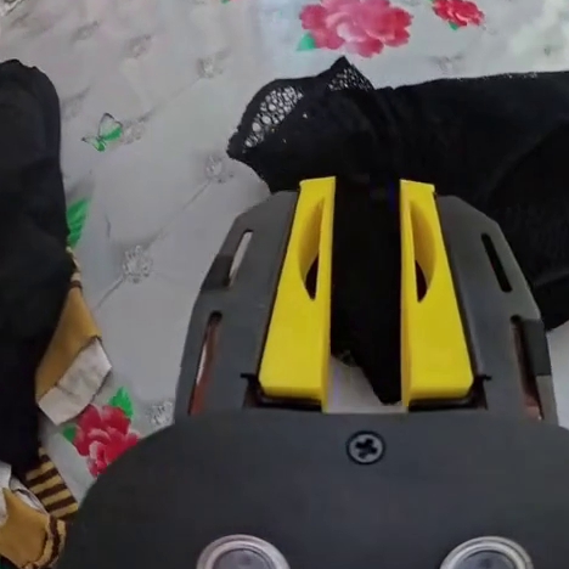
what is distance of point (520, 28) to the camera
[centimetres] About 30 centimetres
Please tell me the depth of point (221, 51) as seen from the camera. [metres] About 0.33 metres
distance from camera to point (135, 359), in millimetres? About 292 millimetres
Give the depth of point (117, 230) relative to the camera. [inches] About 12 inches
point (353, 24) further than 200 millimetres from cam Yes
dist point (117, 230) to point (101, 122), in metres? About 0.13 metres
